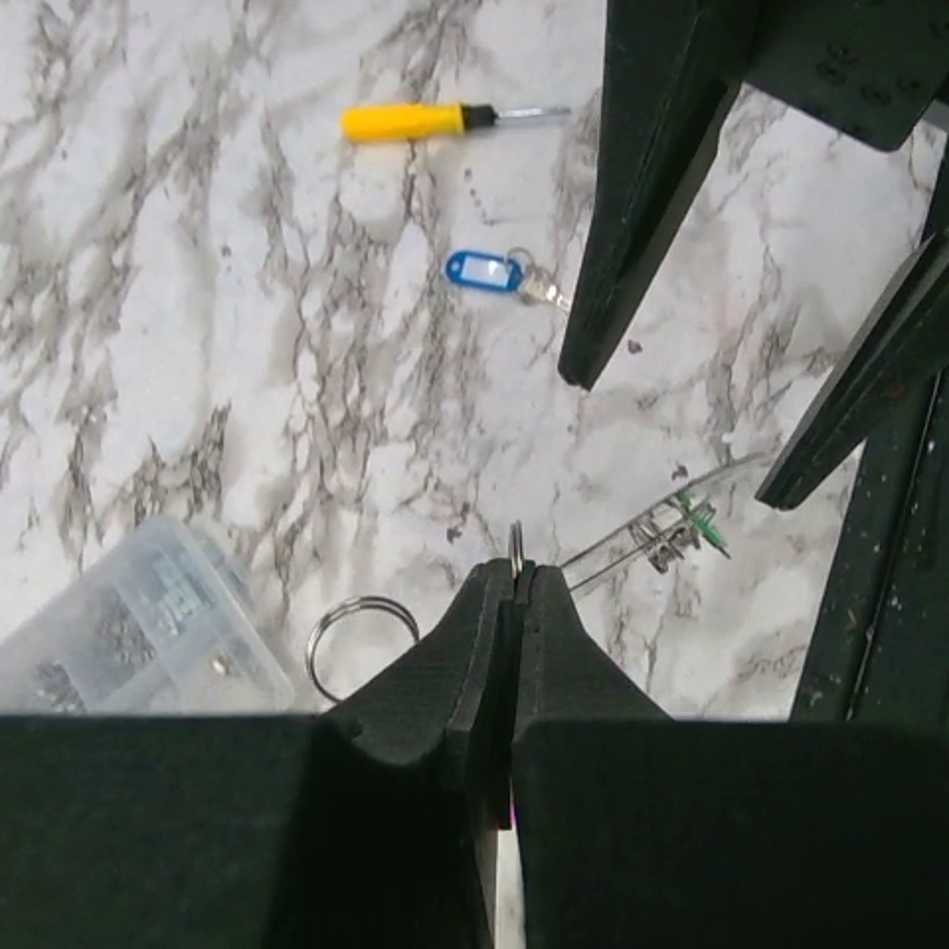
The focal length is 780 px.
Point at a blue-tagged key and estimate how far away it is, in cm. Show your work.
Location: (473, 267)
Edges: (445, 265), (523, 278)
Size in pixels = sqrt((523 - 445)**2 + (278 - 265)**2) = 79 px
Physical size ~ 5.0 cm
Depth = focal length * physical size / size in pixels = 780 * 5.0 / 79 = 49.4 cm
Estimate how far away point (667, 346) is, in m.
0.452
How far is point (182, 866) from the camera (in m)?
0.030
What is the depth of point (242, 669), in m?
0.420
